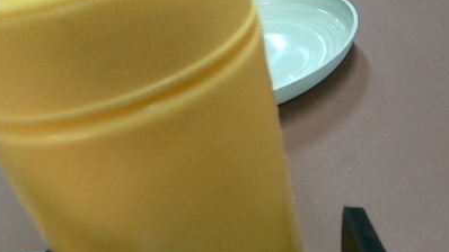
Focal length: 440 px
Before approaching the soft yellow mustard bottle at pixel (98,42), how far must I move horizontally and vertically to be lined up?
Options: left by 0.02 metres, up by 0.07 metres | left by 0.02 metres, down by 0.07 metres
left by 0.02 metres, up by 0.07 metres
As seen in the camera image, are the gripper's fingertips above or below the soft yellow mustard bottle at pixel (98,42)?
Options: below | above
below
